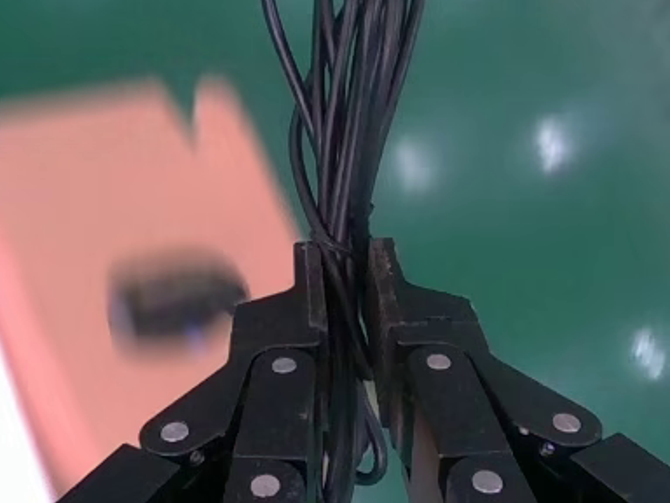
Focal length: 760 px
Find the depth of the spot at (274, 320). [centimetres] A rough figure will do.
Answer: 13 cm
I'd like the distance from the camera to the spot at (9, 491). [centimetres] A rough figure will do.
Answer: 46 cm
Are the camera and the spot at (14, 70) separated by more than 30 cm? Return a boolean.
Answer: true
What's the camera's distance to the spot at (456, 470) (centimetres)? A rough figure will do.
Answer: 9 cm
